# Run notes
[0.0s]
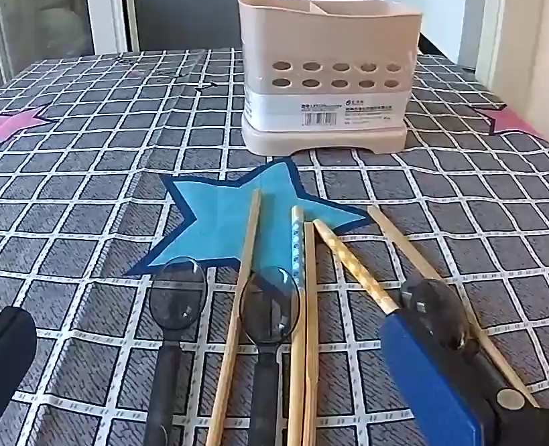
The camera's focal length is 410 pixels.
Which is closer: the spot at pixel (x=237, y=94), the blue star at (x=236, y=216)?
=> the blue star at (x=236, y=216)
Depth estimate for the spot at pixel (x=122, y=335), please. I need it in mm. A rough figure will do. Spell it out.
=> two hundred six millimetres
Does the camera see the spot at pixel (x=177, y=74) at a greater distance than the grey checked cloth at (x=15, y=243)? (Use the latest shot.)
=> yes
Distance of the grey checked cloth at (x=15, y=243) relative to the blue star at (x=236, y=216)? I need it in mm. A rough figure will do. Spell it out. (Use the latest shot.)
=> one hundred sixty-three millimetres
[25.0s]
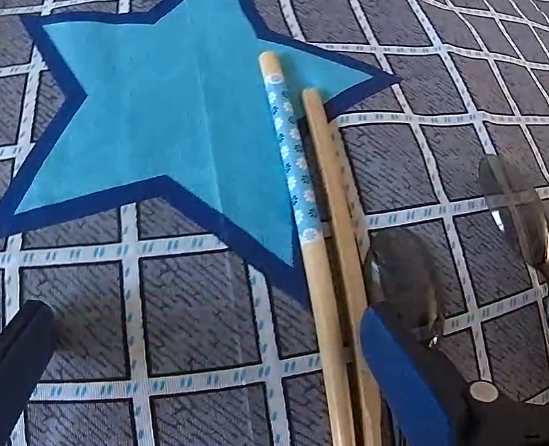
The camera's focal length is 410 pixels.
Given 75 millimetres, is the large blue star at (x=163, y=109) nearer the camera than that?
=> no
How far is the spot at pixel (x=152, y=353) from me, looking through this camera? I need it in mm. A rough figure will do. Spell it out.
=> one hundred thirteen millimetres
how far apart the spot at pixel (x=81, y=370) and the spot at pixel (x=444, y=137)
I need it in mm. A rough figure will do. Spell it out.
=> one hundred sixty-five millimetres
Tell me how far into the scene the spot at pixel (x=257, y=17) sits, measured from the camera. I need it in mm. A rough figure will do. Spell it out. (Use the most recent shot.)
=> one hundred seventy-five millimetres
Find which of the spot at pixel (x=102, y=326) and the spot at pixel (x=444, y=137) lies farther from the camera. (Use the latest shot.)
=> the spot at pixel (x=444, y=137)
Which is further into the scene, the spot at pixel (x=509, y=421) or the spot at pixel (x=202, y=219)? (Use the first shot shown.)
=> the spot at pixel (x=202, y=219)
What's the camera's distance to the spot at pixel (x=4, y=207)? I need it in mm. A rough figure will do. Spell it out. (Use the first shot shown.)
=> two hundred eighty-eight millimetres
